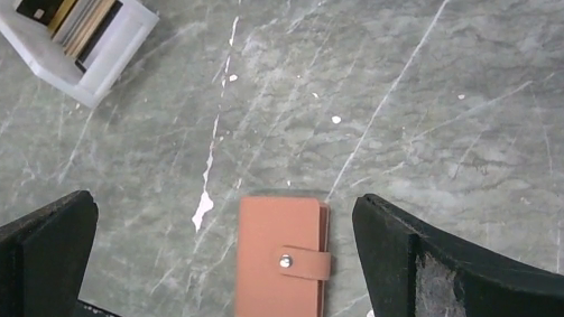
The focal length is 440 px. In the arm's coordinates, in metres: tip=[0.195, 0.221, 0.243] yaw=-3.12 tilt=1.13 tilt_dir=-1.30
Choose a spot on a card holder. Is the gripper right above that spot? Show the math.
Card holder: at (283, 255)
Spot straight below the gripper: (373, 217)
Offset right in the image ≈ -0.068 m
Offset up in the image ≈ -0.031 m
Image right, in the arm's axes = (cos(yaw), sin(yaw)) = (cos(-3.12), sin(-3.12)) = (-1.000, -0.022)
Image up, in the arm's axes = (-sin(yaw), cos(yaw)) = (0.022, -1.000)
Move = offset right · image right + offset up · image up = -0.068 · (-1.000, -0.022) + (-0.031) · (0.022, -1.000) = (0.067, 0.032) m
Target = tip + move = (0.195, 0.221) + (0.067, 0.032) = (0.262, 0.253) m
Distance to move = √(0.067² + 0.032²) = 0.074 m
Lined up (within 0.02 m)? 0.074 ≥ 0.02, so no
